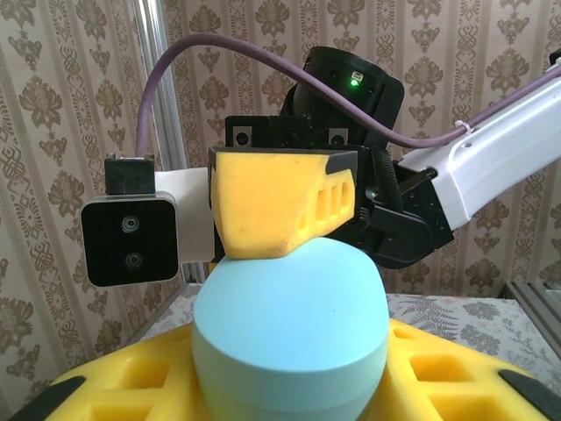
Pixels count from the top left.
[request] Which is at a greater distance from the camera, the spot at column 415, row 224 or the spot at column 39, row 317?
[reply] the spot at column 39, row 317
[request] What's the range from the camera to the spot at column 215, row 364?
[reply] 57mm
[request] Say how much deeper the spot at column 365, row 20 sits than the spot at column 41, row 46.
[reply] 144mm
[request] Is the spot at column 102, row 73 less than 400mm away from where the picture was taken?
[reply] no
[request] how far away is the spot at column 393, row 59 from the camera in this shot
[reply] 638mm
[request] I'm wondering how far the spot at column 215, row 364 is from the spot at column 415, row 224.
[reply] 201mm
